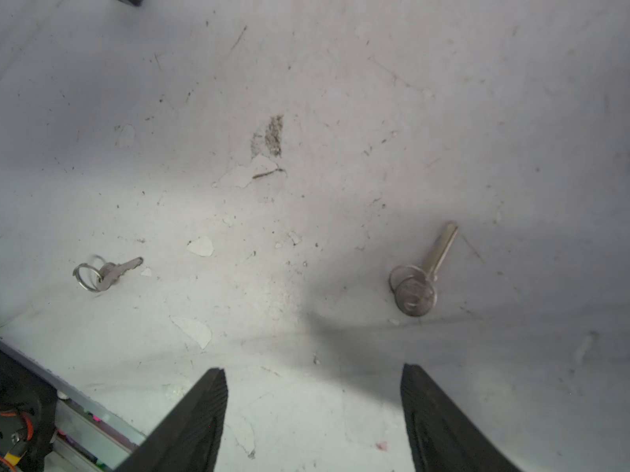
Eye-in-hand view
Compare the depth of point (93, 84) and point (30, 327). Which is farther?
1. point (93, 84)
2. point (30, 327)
2
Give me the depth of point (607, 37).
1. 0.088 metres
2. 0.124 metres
1
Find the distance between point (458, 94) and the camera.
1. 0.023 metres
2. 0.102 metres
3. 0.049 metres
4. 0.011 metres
2
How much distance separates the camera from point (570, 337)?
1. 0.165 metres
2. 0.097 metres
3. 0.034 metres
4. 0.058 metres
2
